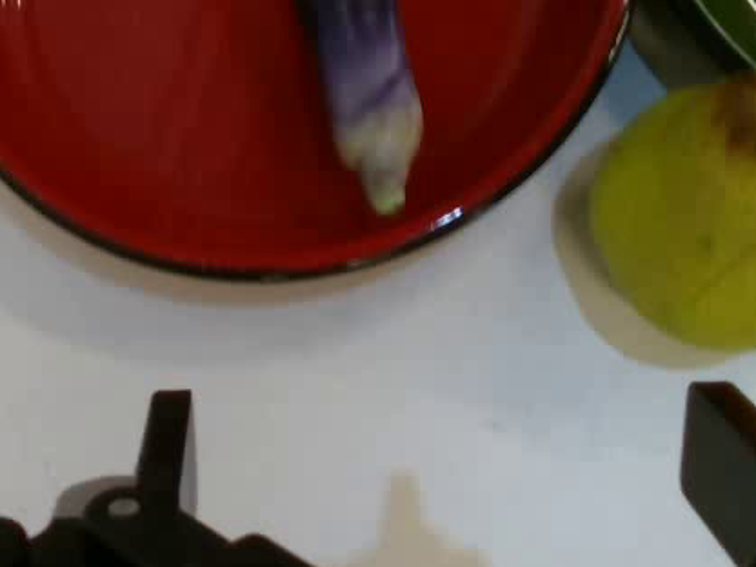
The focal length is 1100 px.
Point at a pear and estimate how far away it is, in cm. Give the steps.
Location: (700, 193)
Endpoints: (700, 88), (700, 344)
Apparent size = 344 - 88 = 256 px
Actual size: about 7.3 cm
Distance from the camera = focal length * actual size / apparent size = 1100 * 7.3 / 256 = 31.4 cm
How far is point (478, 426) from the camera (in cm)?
35.6
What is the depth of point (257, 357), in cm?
36.9
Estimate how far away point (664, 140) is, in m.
0.30
